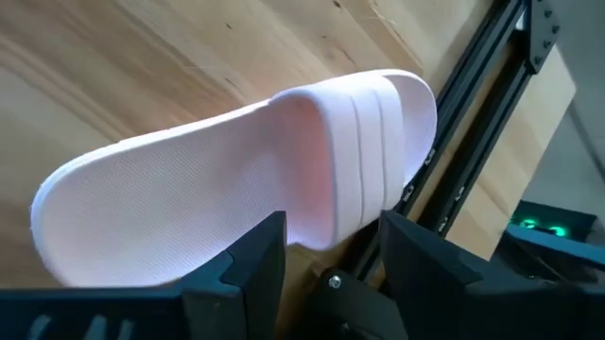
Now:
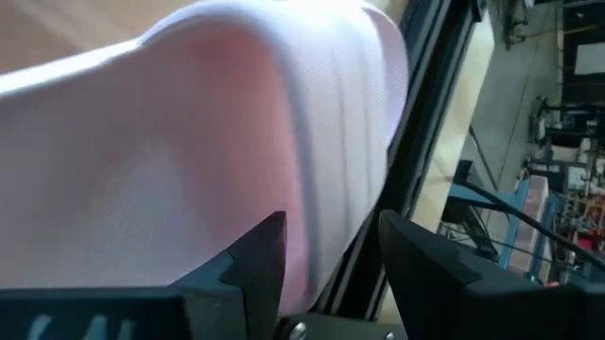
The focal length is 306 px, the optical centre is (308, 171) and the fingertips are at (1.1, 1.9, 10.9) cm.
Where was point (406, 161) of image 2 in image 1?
[446, 185]
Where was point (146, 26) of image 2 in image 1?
[274, 93]
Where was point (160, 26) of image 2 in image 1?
[275, 97]
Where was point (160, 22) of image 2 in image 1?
[276, 94]
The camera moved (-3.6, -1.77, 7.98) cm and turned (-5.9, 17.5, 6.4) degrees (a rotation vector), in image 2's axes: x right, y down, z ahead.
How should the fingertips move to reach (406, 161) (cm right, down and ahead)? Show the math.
Same point in image 1: (446, 185)
Lens distortion: small
Corrected for the turn = (446, 185) rotated by (5.9, -17.5, -6.4) degrees = (344, 144)
Shift in x = 344 - 406 = -62 px
Pixels from centre = 344 - 308 = 36 px
Depth = (focal length * move right - pixels from centre * move ahead) / shift = (306 * (-3.6) - 36 * 7.98) / (-62) = (-1101.6 - 287.28) / (-62) = -1388.88 / (-62) = 22.4 cm
Right of the camera = (x - centre x) * depth / focal length = (406 - 308) * 22.4 / 306 = 7.2 cm
Down from the camera = (y - centre y) * depth / focal length = (161 - 171) * 22.4 / 306 = -0.7 cm
Offset = (right, down, depth) - fingertips = (7.2, -0.7, 22.4) - (1.1, 1.9, 10.9) = (6.1, -2.6, 11.5) cm
Between the fingers? no
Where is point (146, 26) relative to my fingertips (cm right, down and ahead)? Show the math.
Same point in image 1: (274, 93)
Lens distortion: small
Corrected for the turn = (274, 93) rotated by (5.9, -17.5, -6.4) degrees = (158, 60)
Shift in y = 60 - 26 = 34 px
Pixels from centre = 60 - 171 = -111 px
Depth = (focal length * move down - pixels from centre * move ahead) / shift = (306 * (-1.77) - (-111) * 7.98) / 34 = (-541.62 - (-885.78)) / 34 = 344.16 / 34 = 10.1 cm
Right of the camera = (x - centre x) * depth / focal length = (146 - 308) * 10.1 / 306 = -5.3 cm
Down from the camera = (y - centre y) * depth / focal length = (26 - 171) * 10.1 / 306 = -4.8 cm
Offset = (right, down, depth) - fingertips = (-5.3, -4.8, 10.1) - (1.1, 1.9, 10.9) = (-6.4, -6.7, -0.8) cm
Between the fingers? no
